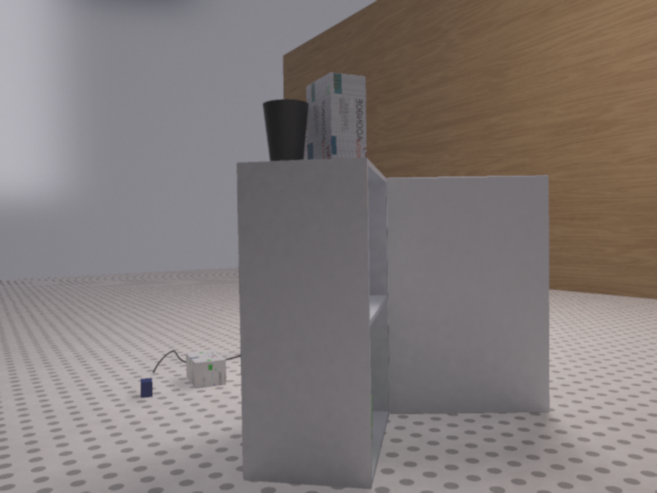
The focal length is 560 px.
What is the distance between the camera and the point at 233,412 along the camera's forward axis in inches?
49.92

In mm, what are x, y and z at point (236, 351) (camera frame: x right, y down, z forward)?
(-316, 358, 1922)

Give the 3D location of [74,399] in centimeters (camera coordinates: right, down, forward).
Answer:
(-62.8, 37.9, 138.8)

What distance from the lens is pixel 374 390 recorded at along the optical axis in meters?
1.23

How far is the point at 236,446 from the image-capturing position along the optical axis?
1.07 m

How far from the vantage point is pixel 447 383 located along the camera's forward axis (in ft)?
4.04

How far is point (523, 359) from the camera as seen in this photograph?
122.8cm

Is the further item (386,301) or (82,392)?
(82,392)

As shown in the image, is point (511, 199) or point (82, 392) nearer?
point (511, 199)

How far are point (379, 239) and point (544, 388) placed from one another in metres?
0.49

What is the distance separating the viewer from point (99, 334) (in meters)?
2.29

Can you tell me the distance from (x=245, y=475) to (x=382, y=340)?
0.43m

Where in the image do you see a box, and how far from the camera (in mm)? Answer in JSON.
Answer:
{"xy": [337, 117], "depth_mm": 934}

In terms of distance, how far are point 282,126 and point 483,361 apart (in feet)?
2.22

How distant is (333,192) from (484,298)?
0.52 m

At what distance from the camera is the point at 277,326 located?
0.90 meters

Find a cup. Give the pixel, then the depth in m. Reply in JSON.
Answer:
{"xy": [286, 128], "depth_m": 0.951}

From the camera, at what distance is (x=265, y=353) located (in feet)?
2.98

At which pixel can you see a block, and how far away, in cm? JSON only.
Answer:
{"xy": [146, 388], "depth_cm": 139.4}

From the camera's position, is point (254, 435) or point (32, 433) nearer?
point (254, 435)
